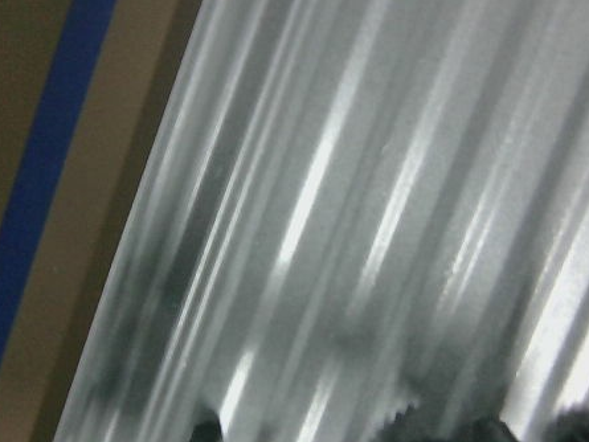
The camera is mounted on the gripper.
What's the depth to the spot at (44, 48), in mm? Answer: ~144 mm
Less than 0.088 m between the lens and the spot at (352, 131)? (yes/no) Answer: No
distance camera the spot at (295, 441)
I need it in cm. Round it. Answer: ~15 cm
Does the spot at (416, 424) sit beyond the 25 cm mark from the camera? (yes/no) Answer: No
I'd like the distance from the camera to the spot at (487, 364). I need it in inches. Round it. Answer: ~6 in
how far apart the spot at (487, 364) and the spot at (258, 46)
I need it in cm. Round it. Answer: ~9 cm
